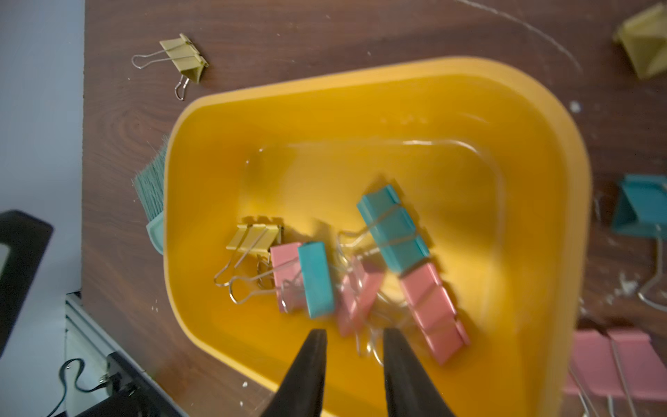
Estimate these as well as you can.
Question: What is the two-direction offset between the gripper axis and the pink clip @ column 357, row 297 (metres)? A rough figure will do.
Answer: Right: 0.01 m, then down: 0.04 m

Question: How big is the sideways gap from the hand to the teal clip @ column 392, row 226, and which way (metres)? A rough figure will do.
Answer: Right: 0.03 m

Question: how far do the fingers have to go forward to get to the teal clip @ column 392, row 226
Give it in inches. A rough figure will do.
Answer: Roughly 3 in

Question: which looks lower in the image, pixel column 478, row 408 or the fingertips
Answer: Pixel column 478, row 408

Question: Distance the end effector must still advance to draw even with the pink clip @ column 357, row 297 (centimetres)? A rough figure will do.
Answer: Roughly 6 cm

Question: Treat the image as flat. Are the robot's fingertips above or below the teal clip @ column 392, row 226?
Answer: Below

